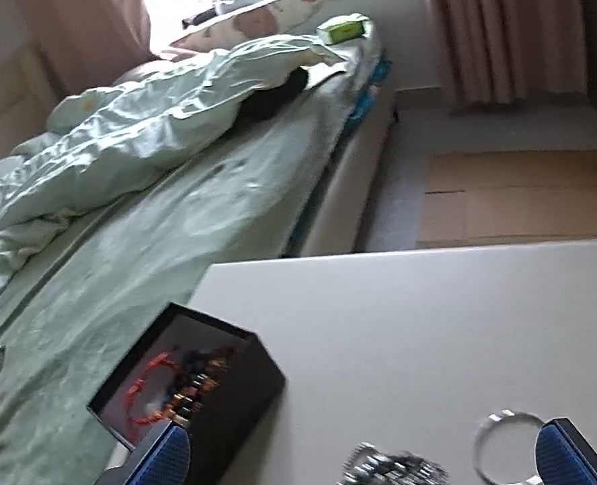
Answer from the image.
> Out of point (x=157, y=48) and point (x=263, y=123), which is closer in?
point (x=263, y=123)
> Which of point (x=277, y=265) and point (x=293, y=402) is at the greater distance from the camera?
point (x=277, y=265)
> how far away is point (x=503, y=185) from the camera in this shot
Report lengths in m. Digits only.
1.093
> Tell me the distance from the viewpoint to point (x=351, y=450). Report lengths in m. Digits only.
0.234
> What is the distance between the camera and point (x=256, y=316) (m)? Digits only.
0.363
